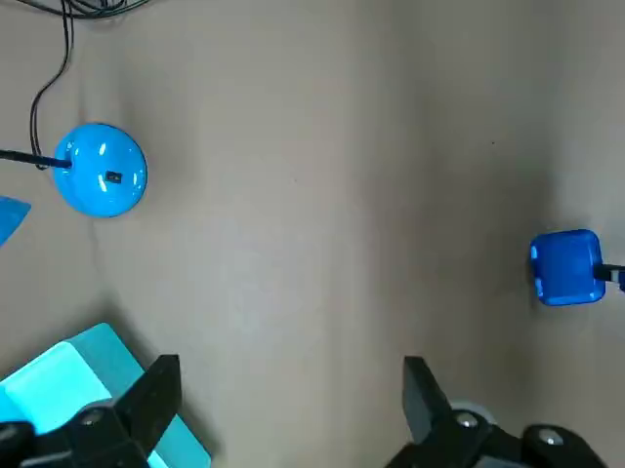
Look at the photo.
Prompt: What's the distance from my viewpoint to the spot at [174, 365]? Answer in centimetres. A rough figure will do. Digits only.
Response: 14

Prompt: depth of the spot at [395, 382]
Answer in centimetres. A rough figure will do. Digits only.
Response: 62

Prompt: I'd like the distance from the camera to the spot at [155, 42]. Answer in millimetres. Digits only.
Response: 551

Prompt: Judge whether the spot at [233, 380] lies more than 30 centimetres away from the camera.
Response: yes

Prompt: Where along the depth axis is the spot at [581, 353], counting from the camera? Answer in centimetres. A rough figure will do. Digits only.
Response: 61

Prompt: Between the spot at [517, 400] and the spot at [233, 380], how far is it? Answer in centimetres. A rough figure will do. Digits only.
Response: 47

